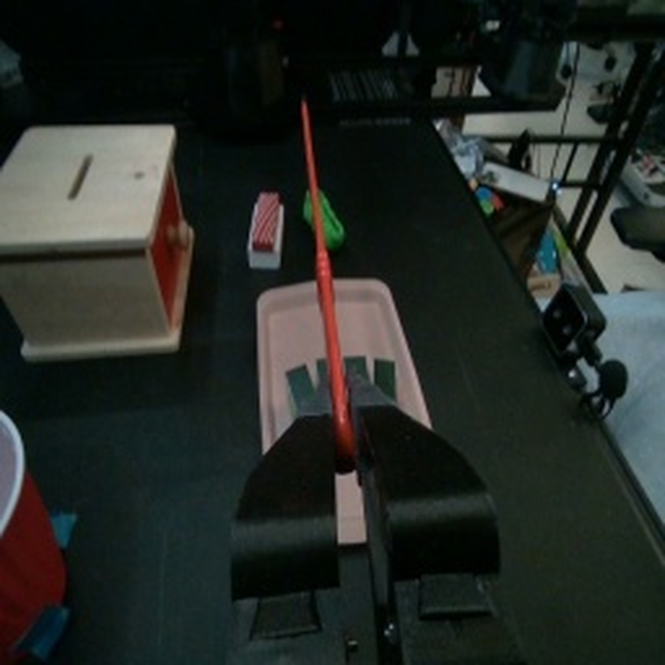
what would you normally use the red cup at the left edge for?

holding drinks

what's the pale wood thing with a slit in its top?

a wooden box with a slot

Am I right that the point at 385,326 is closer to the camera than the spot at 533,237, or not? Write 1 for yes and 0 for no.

1

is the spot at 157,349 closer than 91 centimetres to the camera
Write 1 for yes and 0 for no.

1

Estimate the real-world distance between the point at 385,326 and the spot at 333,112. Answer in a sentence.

The distance of the point at 385,326 from the spot at 333,112 is about 35.1 centimetres.

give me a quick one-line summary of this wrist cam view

A black gripper holds a thin red stick-like tool over a dark table with a pink tray, a wooden box, a red cup and a few small items.

